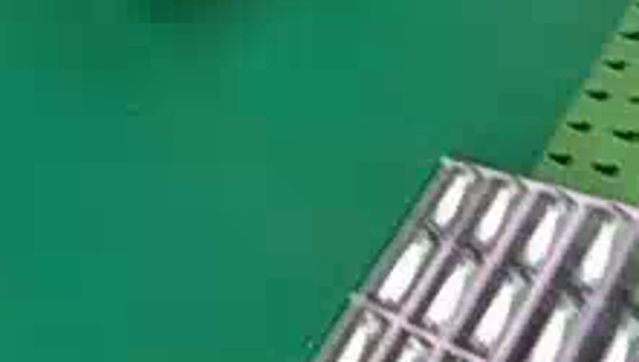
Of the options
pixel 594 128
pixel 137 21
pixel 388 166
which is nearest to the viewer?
pixel 137 21

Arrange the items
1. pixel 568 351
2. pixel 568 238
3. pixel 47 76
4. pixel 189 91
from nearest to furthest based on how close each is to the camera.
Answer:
1. pixel 47 76
2. pixel 189 91
3. pixel 568 351
4. pixel 568 238

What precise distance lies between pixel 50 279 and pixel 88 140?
0.281 feet

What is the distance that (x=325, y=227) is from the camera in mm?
523

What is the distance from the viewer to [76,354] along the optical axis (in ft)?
1.251

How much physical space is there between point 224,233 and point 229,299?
55mm

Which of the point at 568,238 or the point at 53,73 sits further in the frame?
the point at 568,238

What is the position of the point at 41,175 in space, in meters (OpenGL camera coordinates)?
(-0.156, 0.003, -0.334)

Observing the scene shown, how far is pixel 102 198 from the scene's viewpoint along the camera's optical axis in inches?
14.42

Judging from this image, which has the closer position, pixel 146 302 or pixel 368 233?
pixel 146 302

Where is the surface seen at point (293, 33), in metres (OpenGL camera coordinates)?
(-0.019, 0.106, -0.443)

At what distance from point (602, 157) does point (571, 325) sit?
1.019 ft

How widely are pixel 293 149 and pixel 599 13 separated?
1.671 feet

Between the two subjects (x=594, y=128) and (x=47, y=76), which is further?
(x=594, y=128)

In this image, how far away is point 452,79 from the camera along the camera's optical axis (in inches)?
23.66

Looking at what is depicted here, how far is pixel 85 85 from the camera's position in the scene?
339 millimetres

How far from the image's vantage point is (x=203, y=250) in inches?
17.16

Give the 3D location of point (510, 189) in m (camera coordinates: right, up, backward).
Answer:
(0.161, -0.006, -0.565)

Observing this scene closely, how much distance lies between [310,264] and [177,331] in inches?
5.13

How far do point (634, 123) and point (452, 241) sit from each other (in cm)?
31.8

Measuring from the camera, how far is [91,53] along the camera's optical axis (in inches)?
13.24

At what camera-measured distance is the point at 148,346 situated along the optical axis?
422 millimetres

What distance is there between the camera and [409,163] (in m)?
0.584
